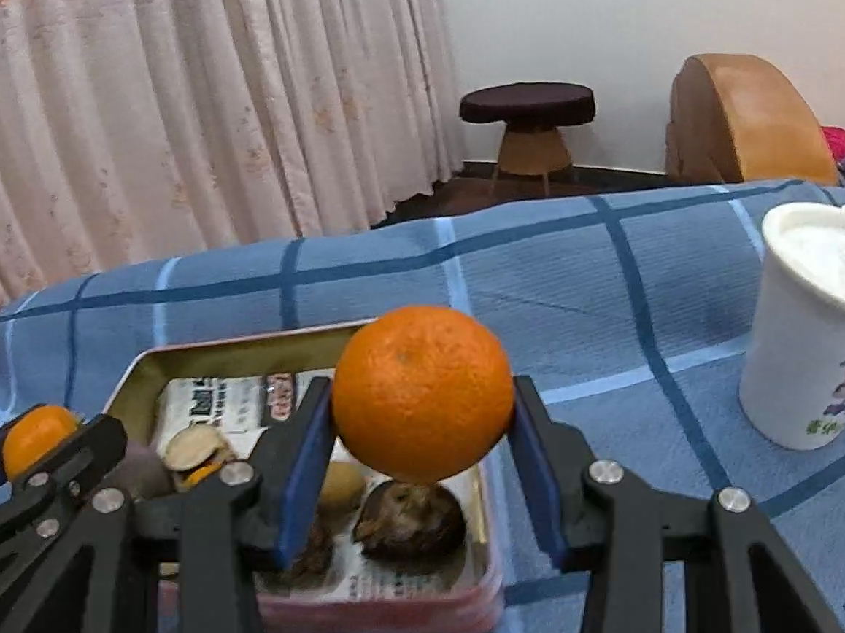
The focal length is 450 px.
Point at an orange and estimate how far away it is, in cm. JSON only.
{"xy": [421, 380], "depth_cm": 9.7}
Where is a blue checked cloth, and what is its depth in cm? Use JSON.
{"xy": [623, 300], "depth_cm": 24.2}
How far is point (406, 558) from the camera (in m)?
0.143
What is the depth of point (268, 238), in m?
1.431
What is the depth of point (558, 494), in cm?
7.0
